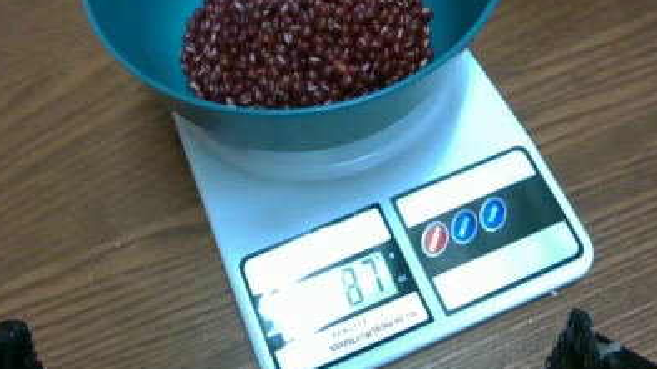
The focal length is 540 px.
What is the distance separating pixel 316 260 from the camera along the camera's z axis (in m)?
0.236

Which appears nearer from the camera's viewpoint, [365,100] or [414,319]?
[365,100]

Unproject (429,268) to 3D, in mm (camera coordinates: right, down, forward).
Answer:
(43, 36, 235)

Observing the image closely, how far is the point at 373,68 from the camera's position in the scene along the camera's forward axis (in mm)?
236

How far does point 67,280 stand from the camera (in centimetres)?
25.5

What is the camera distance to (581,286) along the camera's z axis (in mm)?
246

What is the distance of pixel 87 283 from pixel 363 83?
160 mm

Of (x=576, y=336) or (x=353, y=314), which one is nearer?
(x=576, y=336)

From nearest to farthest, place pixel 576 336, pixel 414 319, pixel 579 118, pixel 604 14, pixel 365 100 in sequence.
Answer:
pixel 576 336 < pixel 365 100 < pixel 414 319 < pixel 579 118 < pixel 604 14

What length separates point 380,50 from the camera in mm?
237

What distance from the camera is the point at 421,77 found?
0.576 feet

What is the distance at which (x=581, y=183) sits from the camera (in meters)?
0.267

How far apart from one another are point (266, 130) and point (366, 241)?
76 mm

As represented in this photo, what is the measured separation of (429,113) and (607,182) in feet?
0.311

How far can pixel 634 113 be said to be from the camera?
0.281 metres

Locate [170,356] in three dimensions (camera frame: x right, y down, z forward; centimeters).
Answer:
(-7.0, 7.6, 24.0)

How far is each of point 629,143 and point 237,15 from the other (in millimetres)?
203

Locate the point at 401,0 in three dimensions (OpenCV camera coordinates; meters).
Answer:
(0.034, -0.087, 0.254)

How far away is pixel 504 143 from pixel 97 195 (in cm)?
20.4

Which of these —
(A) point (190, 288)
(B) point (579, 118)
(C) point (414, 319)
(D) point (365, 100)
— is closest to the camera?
(D) point (365, 100)

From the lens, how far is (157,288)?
0.252m

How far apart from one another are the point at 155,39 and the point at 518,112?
0.610ft

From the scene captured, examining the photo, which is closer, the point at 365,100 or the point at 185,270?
the point at 365,100
